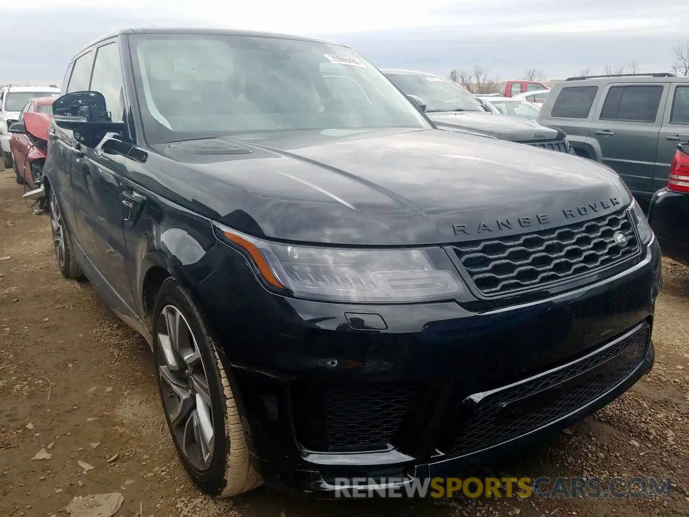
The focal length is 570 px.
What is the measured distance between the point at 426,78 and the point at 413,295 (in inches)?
259

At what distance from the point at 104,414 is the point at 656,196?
371 centimetres

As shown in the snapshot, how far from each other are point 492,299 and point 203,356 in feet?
3.00

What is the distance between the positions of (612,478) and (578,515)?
0.28m

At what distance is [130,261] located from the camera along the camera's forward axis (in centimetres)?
241

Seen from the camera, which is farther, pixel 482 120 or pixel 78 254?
pixel 482 120

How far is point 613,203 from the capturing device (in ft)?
6.77

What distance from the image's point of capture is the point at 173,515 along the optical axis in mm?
2061

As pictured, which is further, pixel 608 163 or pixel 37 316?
pixel 608 163

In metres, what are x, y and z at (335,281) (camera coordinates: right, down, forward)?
(-0.03, 0.06, 1.58)

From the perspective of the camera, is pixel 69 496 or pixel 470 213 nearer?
pixel 470 213

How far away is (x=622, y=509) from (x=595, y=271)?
0.90m

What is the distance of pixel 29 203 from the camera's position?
8961 millimetres

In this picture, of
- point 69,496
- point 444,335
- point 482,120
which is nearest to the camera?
point 444,335

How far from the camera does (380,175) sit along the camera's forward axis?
1.94m

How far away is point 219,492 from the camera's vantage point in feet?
6.49

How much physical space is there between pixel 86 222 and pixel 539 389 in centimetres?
261

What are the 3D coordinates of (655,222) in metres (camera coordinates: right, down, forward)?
(2.10, -0.24, 3.86)

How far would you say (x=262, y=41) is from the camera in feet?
10.2

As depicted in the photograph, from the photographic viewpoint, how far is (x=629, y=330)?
200 cm

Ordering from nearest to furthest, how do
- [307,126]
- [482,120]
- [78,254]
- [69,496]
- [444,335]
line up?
[444,335] → [69,496] → [307,126] → [78,254] → [482,120]

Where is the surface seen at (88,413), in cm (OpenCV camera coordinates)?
(-123, 75, 275)

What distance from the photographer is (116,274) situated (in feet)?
9.17
